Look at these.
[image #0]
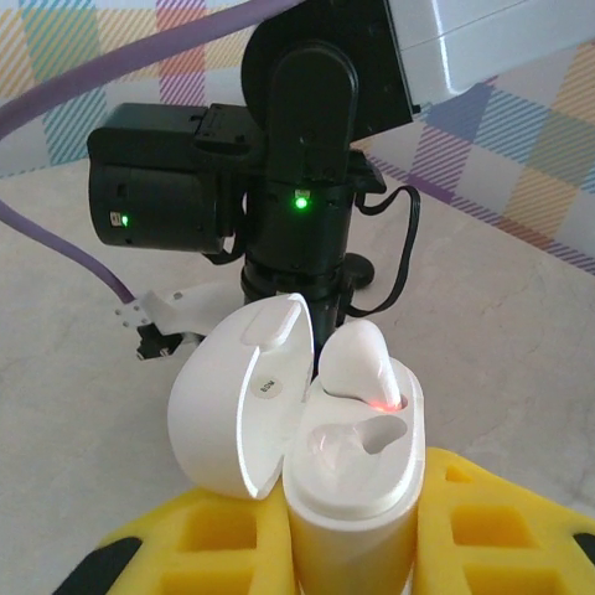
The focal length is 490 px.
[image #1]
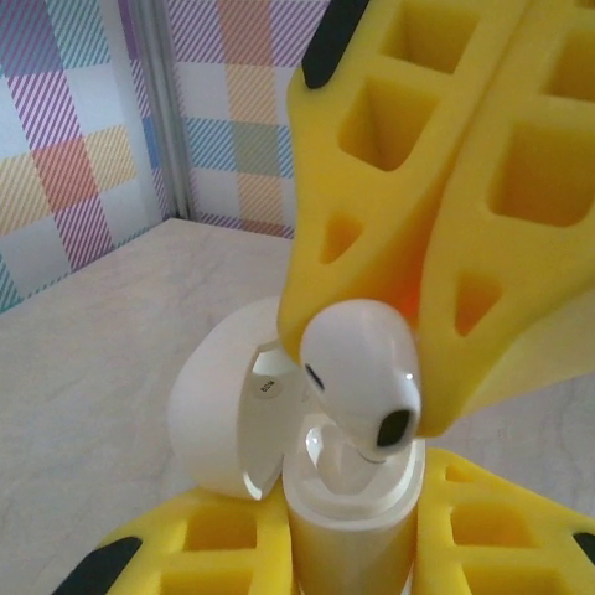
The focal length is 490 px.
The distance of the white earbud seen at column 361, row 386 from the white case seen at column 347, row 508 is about 0.9 in.
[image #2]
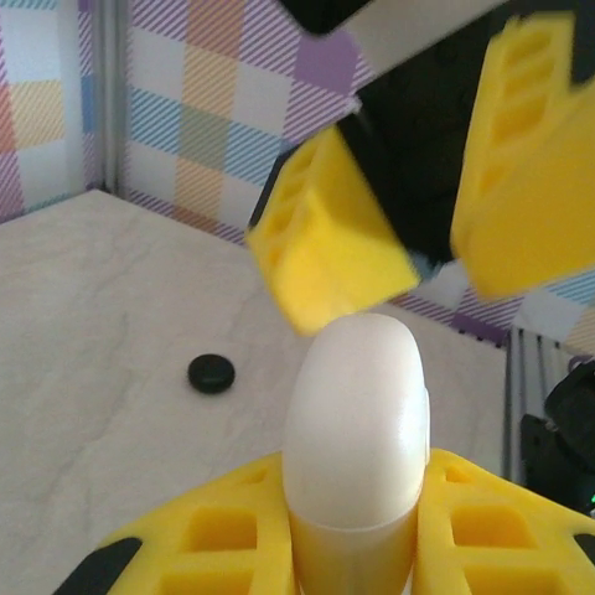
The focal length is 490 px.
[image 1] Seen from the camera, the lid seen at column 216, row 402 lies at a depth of 2.5 in.
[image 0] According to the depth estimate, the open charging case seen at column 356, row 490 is 2.6 in from the camera.
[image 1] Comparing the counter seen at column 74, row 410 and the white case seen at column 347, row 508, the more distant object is the counter.
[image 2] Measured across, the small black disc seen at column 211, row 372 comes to 1.9 in.
